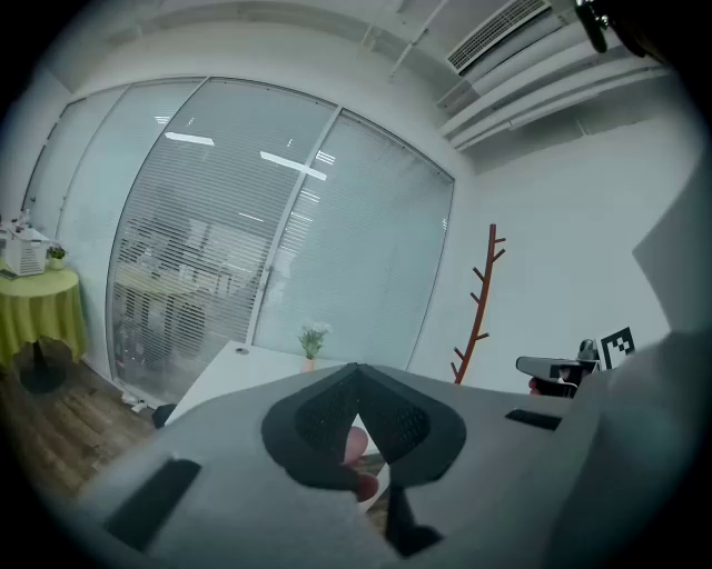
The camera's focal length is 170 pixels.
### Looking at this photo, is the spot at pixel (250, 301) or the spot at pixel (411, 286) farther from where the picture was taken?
The spot at pixel (411, 286) is the farther one.

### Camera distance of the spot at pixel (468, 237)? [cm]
It's about 119.7 cm away.

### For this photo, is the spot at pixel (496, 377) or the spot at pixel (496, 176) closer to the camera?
I'd say the spot at pixel (496, 377).

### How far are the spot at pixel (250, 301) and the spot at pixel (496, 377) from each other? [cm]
roughly 151.5 cm

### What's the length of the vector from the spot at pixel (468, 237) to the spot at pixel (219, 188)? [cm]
I get 173.5 cm.

